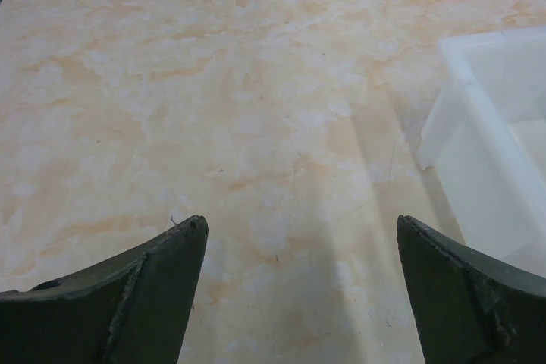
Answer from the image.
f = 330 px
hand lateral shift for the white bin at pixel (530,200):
right: 9.3 centimetres
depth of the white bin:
13.1 centimetres
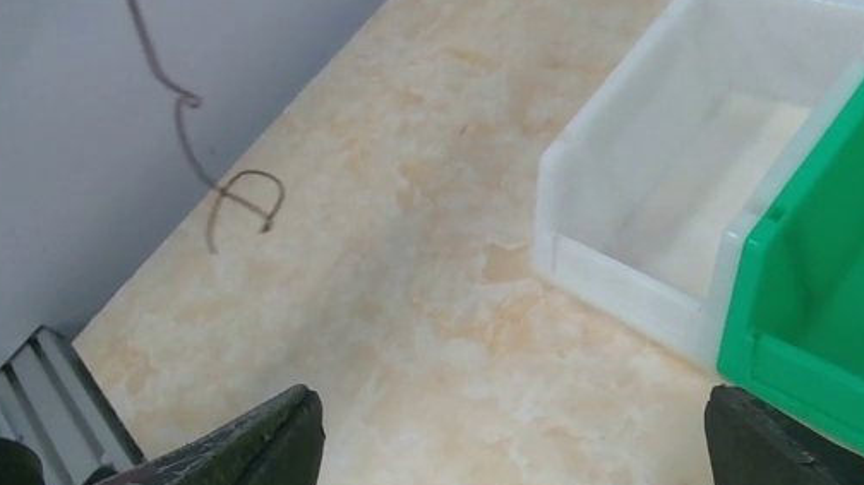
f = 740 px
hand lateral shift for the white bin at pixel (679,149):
right: 8.8 centimetres
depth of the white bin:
43.6 centimetres
